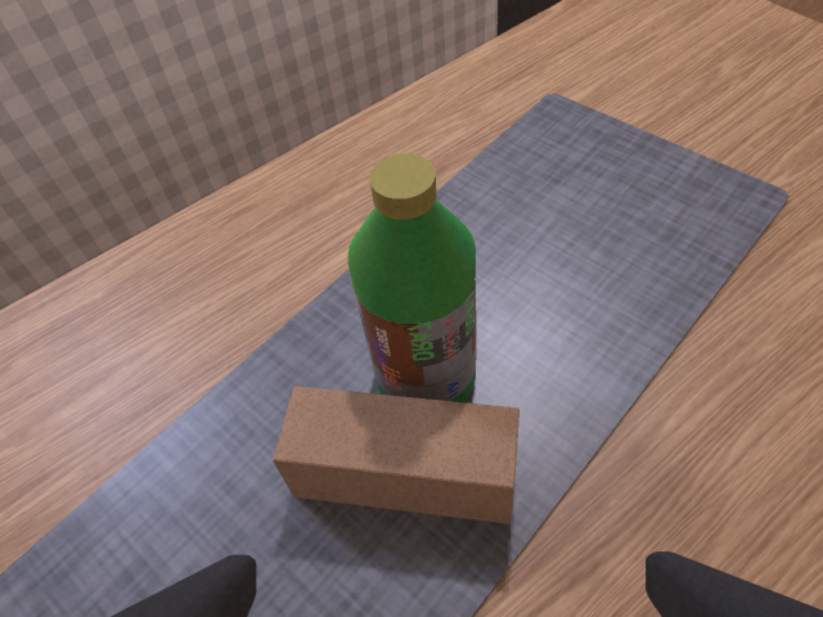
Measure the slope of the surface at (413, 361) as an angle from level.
approx. 90°
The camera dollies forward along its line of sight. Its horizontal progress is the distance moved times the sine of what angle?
approx. 37°
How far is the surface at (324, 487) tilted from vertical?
approx. 0°
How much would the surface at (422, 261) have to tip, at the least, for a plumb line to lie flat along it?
approx. 30°
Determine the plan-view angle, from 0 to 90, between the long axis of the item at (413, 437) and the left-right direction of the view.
approx. 9°
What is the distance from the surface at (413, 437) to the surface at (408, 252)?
approx. 10 cm
